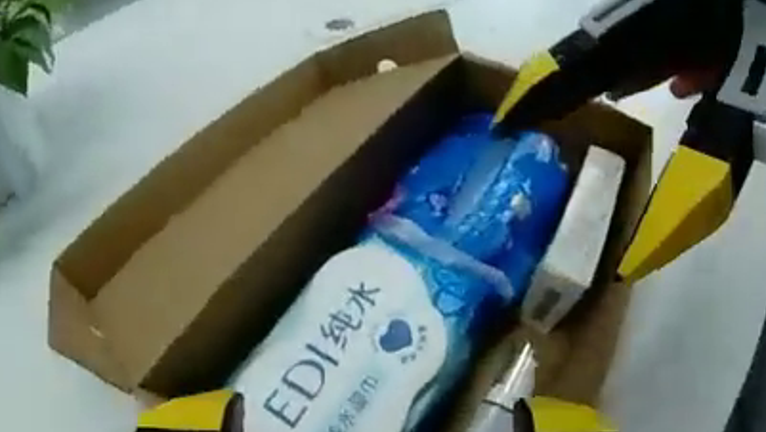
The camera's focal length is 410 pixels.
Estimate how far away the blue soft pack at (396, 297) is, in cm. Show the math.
True size ≈ 8.8 cm
Edges: (332, 258), (480, 349)
Size in the image = √((480 − 332)² + (349 − 258)²) = 174 px
Depth = focal length × true size / size in the image = 410 × 8.8 / 174 = 20.7 cm
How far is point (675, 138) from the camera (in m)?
0.35
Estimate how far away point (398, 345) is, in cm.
16.9
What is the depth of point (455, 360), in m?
0.18
